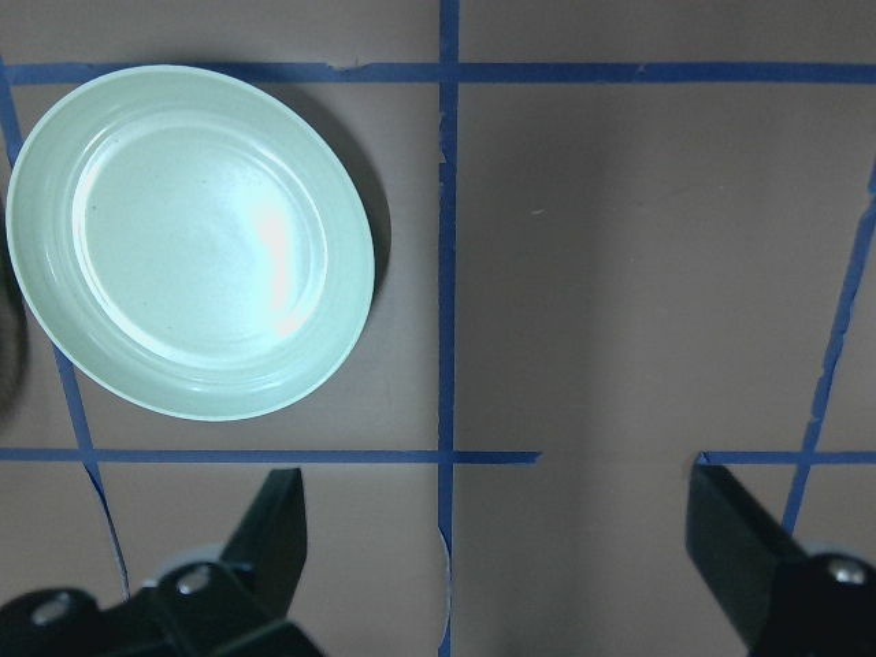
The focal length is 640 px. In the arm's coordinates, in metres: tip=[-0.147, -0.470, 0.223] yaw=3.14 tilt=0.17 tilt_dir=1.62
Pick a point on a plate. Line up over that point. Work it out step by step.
Plate: pixel (193, 252)
Spot straight below the gripper: (473, 251)
Gap right in the image ≈ -0.158 m
Gap up in the image ≈ 0.004 m
Image right, in the arm's axes = (cos(yaw), sin(yaw)) = (cos(3.14), sin(3.14)) = (-1.000, 0.002)
Image up, in the arm's axes = (-sin(yaw), cos(yaw)) = (-0.002, -1.000)
Move = gap right × image right + gap up × image up = -0.158 × (-1.000, 0.002) + 0.004 × (-0.002, -1.000) = (0.158, -0.004) m
Goal = tip + move = (-0.147, -0.470) + (0.158, -0.004) = (0.011, -0.474) m
Distance to move = √(0.158² + (-0.004)²) = 0.158 m
Lined up already (within 0.02 m)? 0.158 ≥ 0.02, so no
